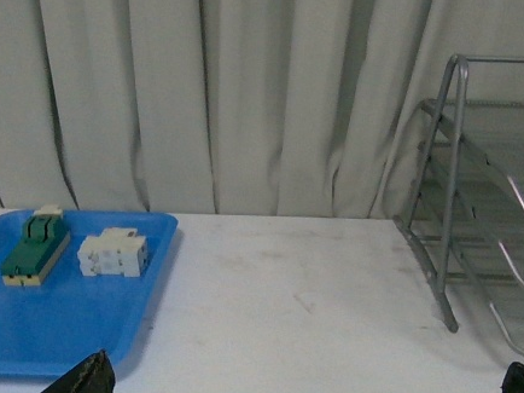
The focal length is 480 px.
<question>Taking error as where the robot ended minus where it should be, in image x increasing rightward: if it should be at the white blocky component but ended at the green-and-cream switch, is the error negative or positive?</question>
<answer>negative</answer>
<question>Would pulling the white blocky component toward the green-and-cream switch mean dragging it to the left in the image?</question>
<answer>yes</answer>
